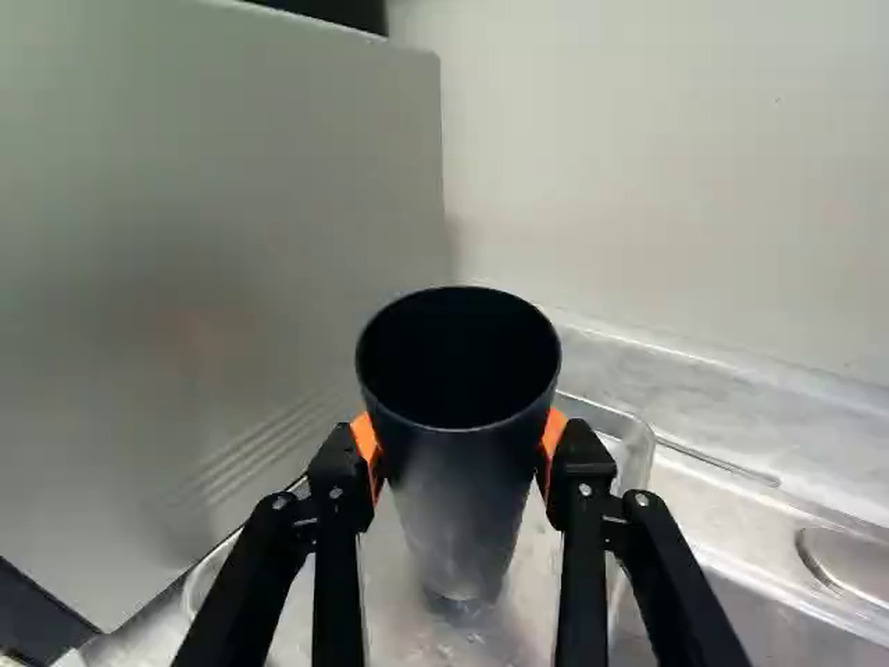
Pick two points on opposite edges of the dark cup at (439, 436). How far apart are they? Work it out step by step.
Physical size ≈ 6.1 cm
Edge pixels: (371, 419), (535, 460)
Size in the image = √((535 − 371)² + (460 − 419)²) = 169 px
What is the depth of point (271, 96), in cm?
17.4
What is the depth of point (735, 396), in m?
0.297
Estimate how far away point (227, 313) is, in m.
0.186
